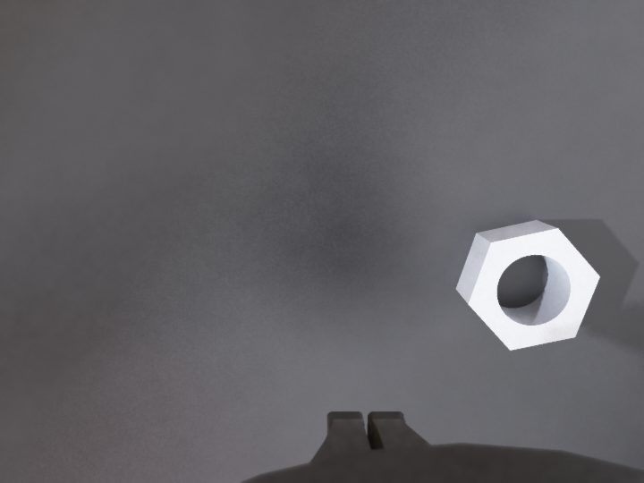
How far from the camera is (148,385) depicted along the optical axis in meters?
0.184

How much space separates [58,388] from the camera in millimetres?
185

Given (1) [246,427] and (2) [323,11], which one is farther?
(1) [246,427]

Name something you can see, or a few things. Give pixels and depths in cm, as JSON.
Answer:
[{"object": "nut", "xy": [556, 296], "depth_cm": 16.6}]

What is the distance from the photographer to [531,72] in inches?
6.45

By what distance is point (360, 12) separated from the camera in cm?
16.2

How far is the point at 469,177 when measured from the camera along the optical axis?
17.0 centimetres

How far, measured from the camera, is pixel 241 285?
0.177 meters

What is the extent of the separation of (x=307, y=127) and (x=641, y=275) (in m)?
0.112

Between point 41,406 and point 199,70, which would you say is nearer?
point 199,70

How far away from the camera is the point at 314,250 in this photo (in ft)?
0.573

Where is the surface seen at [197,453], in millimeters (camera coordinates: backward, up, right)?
(-188, -71, -42)

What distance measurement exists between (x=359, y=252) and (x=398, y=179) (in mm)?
25

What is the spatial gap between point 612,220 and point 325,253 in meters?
0.088

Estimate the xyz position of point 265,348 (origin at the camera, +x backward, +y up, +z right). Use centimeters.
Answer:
(-18.1, -3.4, -1.8)

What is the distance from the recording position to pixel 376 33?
163mm

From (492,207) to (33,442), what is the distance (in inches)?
6.63
